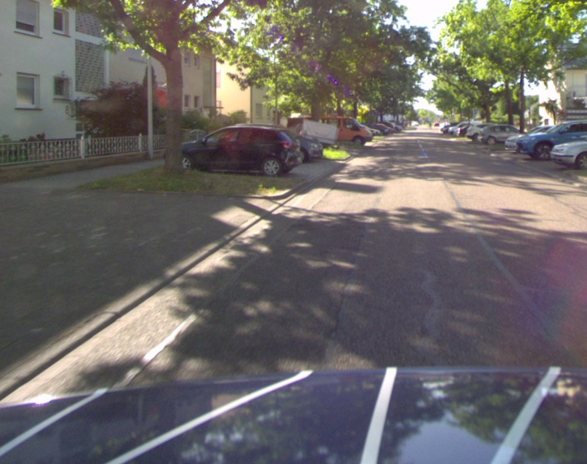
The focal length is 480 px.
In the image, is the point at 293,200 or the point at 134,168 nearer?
the point at 293,200

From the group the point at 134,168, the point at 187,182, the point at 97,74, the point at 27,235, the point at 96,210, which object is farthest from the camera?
the point at 97,74

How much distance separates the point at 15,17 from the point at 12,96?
9.45ft

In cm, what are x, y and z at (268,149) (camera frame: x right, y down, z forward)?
(-61, -239, 1413)

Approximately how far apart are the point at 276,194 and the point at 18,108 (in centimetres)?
1283

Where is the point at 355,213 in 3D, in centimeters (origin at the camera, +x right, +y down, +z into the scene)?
(124, -35, 928)

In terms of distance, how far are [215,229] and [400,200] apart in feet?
13.3

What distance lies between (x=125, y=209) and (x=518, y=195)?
8301mm

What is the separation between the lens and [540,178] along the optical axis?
1381cm

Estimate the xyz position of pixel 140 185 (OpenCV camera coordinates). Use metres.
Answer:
(-3.35, -1.17, 12.11)

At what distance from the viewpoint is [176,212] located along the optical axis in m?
9.72

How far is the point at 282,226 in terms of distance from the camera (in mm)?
8537

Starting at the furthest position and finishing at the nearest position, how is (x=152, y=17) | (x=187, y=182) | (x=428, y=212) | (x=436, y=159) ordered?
(x=436, y=159) → (x=187, y=182) → (x=152, y=17) → (x=428, y=212)

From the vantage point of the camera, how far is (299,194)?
12.2 meters

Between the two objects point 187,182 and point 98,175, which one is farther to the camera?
point 98,175

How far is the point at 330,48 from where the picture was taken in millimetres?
25786

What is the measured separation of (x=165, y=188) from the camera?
1178 centimetres

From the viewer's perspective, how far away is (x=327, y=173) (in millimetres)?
16640

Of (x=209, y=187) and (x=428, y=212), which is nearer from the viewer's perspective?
(x=428, y=212)

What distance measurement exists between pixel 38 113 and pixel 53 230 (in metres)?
13.9

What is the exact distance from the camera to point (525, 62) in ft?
73.8

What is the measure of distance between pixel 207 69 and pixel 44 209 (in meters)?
26.7

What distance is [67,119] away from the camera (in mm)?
21684
